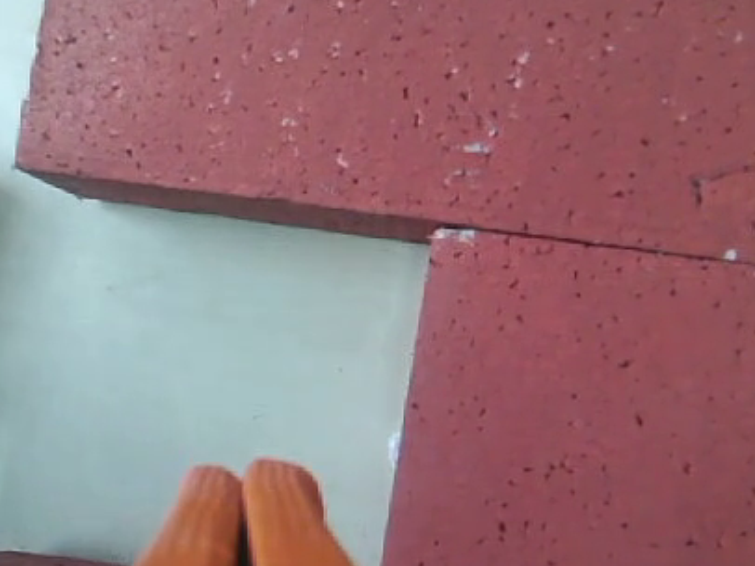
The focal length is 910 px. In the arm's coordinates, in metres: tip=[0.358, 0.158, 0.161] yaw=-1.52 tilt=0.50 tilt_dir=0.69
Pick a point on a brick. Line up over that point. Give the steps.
Brick: at (614, 540)
Going straight down, the gripper lands at: (389, 430)
Offset right in the image ~ 0.055 m
Offset up in the image ~ -0.024 m
Image right, in the arm's axes = (cos(yaw), sin(yaw)) = (cos(-1.52), sin(-1.52)) = (0.051, -0.999)
Image up, in the arm's axes = (-sin(yaw), cos(yaw)) = (0.999, 0.051)
Move = offset right * image right + offset up * image up = 0.055 * (0.051, -0.999) + (-0.024) * (0.999, 0.051) = (-0.021, -0.056) m
New position = tip + move = (0.358, 0.158) + (-0.021, -0.056) = (0.337, 0.102) m
Length of the move = sqrt((-0.021)**2 + (-0.056)**2) = 0.060 m
Lined up already (within 0.02 m)? 0.060 >= 0.02, so no
